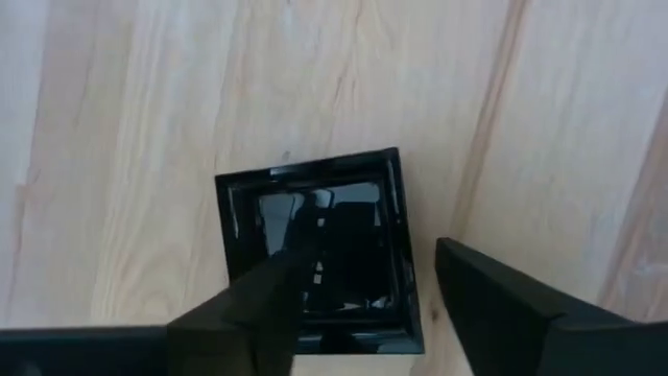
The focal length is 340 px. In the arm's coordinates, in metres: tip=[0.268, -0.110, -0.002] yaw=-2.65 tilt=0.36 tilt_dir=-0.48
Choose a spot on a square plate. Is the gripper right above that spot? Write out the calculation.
Square plate: pixel (312, 240)
Spot straight below the gripper: (368, 250)
Offset right in the image ≈ -0.015 m
Offset up in the image ≈ 0.004 m
Image right, in the arm's axes = (cos(yaw), sin(yaw)) = (cos(-2.65), sin(-2.65)) = (-0.882, -0.472)
Image up, in the arm's axes = (-sin(yaw), cos(yaw)) = (0.472, -0.882)
Move = offset right × image right + offset up × image up = -0.015 × (-0.882, -0.472) + 0.004 × (0.472, -0.882) = (0.015, 0.004) m
Goal = tip + move = (0.268, -0.110) + (0.015, 0.004) = (0.283, -0.106) m
Distance to move = √(0.015² + 0.004²) = 0.016 m
Lined up (within 0.02 m)? 0.016 < 0.02, so yes
